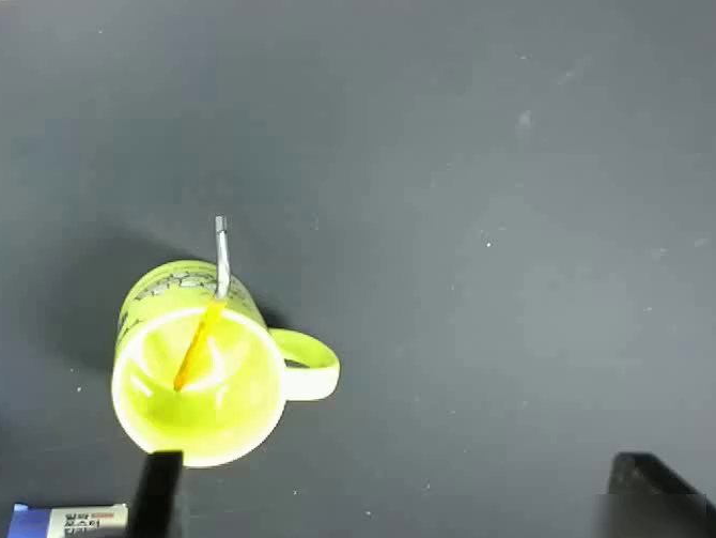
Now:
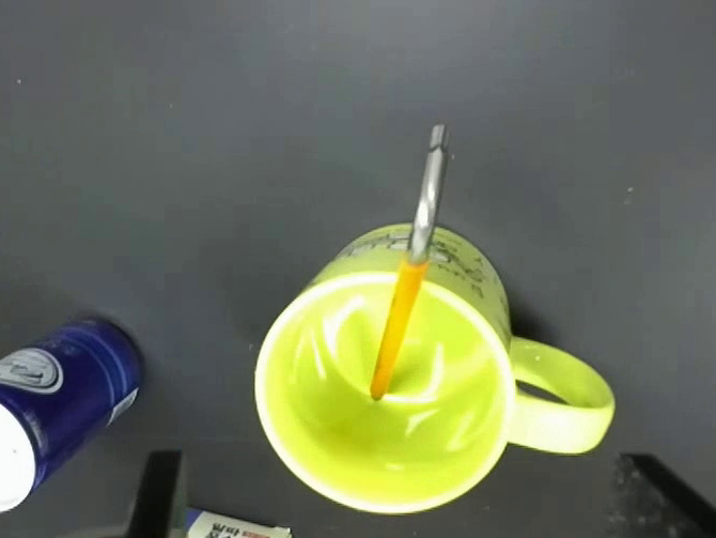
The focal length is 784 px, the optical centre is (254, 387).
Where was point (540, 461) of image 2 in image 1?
[299, 408]
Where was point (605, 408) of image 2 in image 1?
[333, 365]
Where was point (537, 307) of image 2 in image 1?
[271, 303]
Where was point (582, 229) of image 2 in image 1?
[293, 249]
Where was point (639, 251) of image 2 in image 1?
[330, 258]
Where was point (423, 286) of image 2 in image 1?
[222, 312]
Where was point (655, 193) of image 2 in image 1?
[332, 220]
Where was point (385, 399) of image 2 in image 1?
[185, 388]
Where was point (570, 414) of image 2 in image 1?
[312, 373]
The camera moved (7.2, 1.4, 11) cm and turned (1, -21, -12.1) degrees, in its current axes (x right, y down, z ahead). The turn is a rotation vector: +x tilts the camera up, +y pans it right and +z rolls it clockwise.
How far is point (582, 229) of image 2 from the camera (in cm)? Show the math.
In image 1: (293, 249)
Lens distortion: small
Corrected for the turn = (293, 249) rotated by (-1, 21, 12.1) degrees = (629, 295)
Shift in y = 295 - 229 = 66 px
Pixels from centre = 295 - 387 = -92 px
Depth = (focal length · move down - pixels from centre · move ahead) / shift = (784 · 1.4 - (-92) · 11) / 66 = (1097.6 - (-1012)) / 66 = 2109.6 / 66 = 32.0 cm
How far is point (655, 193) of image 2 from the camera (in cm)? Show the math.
In image 1: (332, 220)
Lens distortion: small
Corrected for the turn = (332, 220) rotated by (-1, 21, 12.1) degrees = (683, 270)
Shift in y = 270 - 193 = 77 px
Pixels from centre = 270 - 387 = -117 px
Depth = (focal length · move down - pixels from centre · move ahead) / shift = (784 · 1.4 - (-117) · 11) / 77 = (1097.6 - (-1287)) / 77 = 2384.6 / 77 = 31.0 cm
